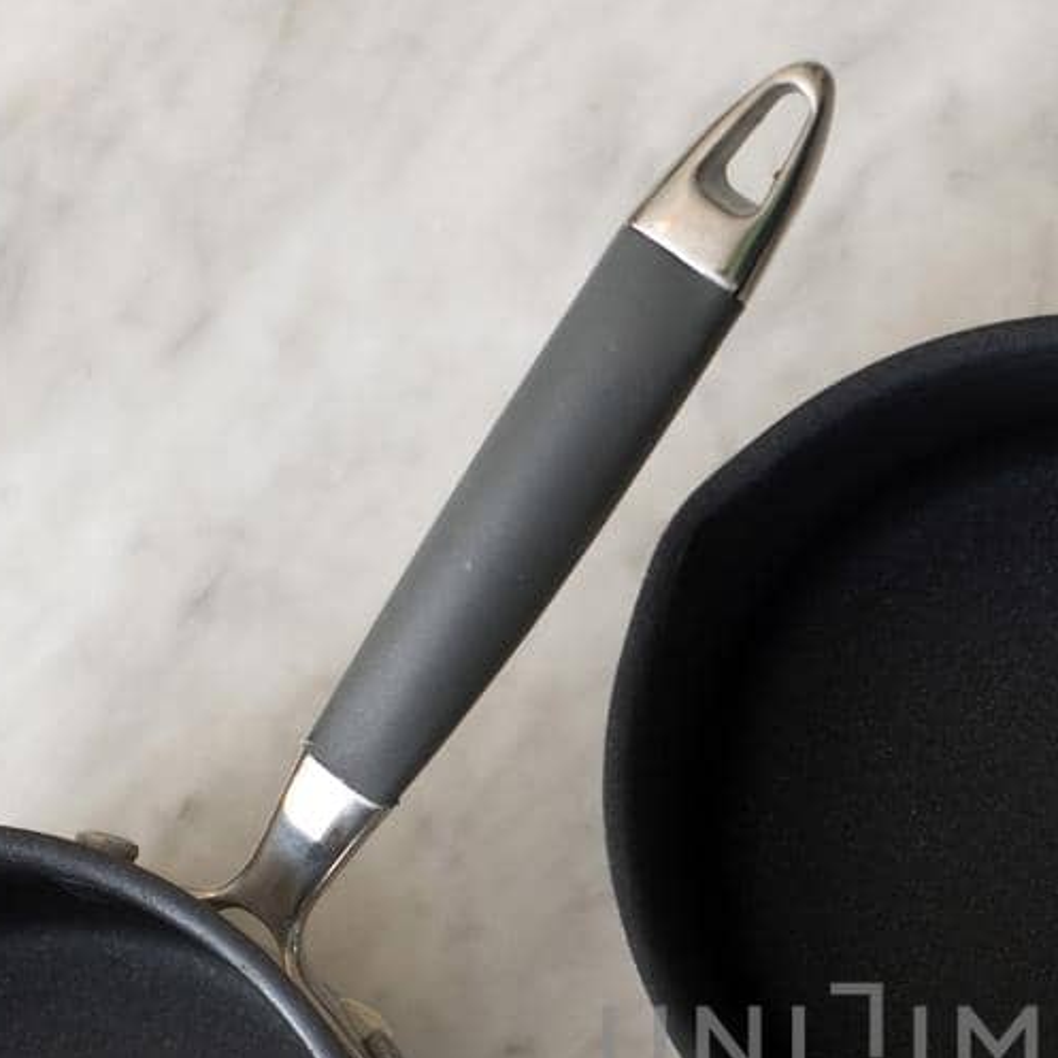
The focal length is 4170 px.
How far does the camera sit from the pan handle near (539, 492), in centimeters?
64.9 centimeters
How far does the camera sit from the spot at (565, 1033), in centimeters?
73.9 centimeters
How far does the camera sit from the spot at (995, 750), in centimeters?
73.1 centimeters
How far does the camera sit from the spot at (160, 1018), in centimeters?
73.4 centimeters
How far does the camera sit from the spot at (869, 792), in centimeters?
73.3 centimeters
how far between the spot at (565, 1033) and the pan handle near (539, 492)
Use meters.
0.124 meters
